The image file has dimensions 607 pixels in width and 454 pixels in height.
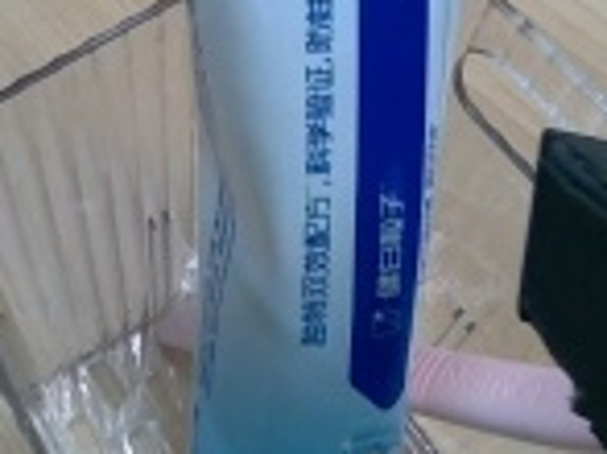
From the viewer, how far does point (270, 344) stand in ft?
0.433

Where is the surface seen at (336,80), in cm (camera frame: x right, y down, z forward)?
(0.4, -1.9, 11.6)

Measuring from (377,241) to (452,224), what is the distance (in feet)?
0.185

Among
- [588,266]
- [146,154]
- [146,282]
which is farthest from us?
[146,282]

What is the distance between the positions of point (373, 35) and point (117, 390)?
0.436ft

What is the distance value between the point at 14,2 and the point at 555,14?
6.76 inches

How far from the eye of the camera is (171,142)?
0.549 ft

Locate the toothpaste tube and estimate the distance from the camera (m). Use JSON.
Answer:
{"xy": [320, 121], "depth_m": 0.118}

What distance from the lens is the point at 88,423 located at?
0.213 m

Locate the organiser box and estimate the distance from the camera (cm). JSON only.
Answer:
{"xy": [92, 191], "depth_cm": 16.1}

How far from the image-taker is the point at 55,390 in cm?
21.5

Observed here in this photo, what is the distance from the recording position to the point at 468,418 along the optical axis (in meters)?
0.156

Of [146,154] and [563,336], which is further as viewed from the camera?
[146,154]

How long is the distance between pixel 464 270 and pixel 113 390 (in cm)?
9.0

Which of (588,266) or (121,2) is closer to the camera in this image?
(588,266)

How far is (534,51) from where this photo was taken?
13.9 cm

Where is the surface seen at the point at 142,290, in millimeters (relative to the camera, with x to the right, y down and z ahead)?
(-38, 15, 209)

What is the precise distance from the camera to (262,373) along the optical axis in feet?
0.441

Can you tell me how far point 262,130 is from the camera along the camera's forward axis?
12.1 cm
